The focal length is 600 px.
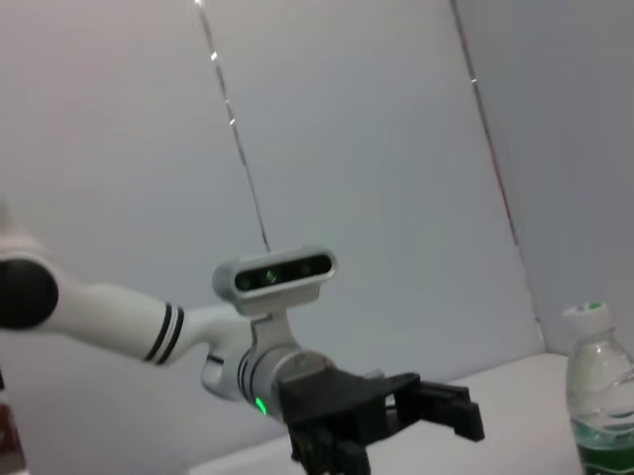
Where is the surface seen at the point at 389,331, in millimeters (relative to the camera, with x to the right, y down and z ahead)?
(104, 145, 942)

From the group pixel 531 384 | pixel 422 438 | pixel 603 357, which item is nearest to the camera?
pixel 603 357

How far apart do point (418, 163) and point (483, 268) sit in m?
0.202

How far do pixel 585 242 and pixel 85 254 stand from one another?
688mm

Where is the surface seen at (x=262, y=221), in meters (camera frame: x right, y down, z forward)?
(-0.092, -0.026, 0.899)

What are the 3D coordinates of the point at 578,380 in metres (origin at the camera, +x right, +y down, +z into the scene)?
(0.183, 0.102, 0.436)

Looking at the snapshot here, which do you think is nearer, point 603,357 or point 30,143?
point 603,357

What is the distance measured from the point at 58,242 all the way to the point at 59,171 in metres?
0.098

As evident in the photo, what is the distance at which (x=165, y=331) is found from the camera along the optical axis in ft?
1.916

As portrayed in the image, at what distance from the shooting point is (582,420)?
0.432m

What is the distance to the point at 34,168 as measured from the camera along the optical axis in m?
0.826

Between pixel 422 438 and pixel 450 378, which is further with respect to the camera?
pixel 450 378

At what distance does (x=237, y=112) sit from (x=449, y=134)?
340 mm

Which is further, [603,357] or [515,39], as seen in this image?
[515,39]

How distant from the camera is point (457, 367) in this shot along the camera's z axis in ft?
3.162

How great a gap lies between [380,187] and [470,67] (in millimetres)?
248

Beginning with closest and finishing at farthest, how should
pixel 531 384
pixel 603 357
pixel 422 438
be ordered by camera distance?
1. pixel 603 357
2. pixel 422 438
3. pixel 531 384

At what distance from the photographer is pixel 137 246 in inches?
33.65

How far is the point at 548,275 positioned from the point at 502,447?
0.346 metres

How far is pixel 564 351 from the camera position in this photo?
37.30 inches

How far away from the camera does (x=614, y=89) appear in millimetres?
702

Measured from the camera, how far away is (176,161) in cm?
87.1

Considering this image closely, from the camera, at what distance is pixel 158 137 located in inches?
34.09
